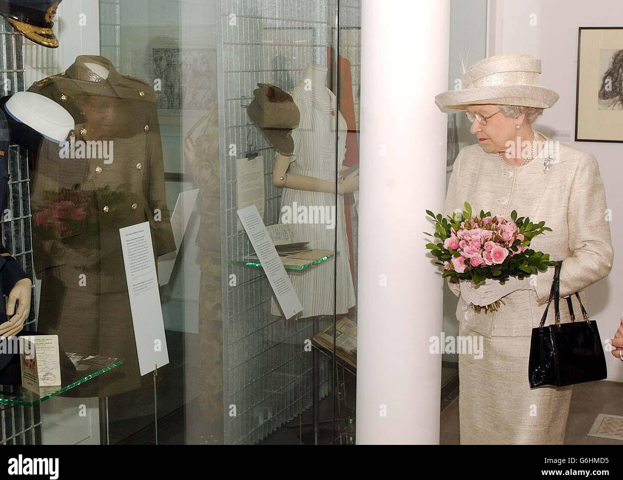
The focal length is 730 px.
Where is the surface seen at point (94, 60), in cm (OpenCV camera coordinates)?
(-66, -55, 223)

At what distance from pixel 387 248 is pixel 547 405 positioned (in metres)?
0.72

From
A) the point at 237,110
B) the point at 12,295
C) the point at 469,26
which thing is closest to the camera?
the point at 12,295

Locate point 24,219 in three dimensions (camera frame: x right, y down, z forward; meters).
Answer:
(-0.87, -0.06, 2.21)

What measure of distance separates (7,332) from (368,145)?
1.26m

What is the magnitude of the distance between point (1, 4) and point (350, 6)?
1162mm

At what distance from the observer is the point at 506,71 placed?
7.63ft

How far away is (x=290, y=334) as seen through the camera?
273 centimetres

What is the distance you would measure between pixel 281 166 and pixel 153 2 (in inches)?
27.4

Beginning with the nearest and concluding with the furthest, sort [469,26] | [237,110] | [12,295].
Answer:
[12,295]
[237,110]
[469,26]

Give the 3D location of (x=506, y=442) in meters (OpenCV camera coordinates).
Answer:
(0.64, 0.66, 2.41)

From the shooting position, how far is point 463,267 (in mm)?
2231

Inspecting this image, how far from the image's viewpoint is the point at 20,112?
83.0 inches

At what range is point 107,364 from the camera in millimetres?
2375

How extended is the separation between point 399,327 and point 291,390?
0.56m

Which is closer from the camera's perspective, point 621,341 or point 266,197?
point 621,341

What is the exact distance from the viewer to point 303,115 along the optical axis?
2.62 meters

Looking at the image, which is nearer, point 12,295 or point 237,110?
point 12,295

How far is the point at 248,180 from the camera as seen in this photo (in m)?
2.56

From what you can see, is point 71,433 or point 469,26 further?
point 469,26

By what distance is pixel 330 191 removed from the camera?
2.69 metres

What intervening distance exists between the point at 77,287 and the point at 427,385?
1.20m

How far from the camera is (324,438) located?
280cm
